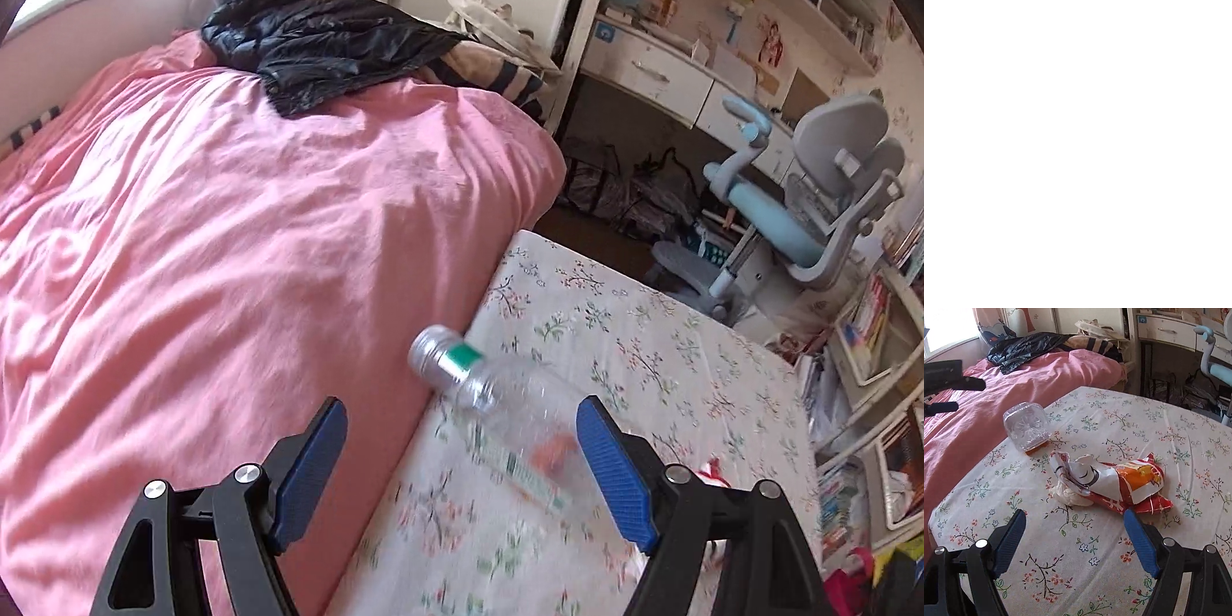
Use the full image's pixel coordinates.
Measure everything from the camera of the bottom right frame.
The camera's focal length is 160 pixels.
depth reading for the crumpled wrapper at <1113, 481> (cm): 14.4
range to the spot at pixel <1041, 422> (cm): 20.6
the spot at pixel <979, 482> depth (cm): 21.0
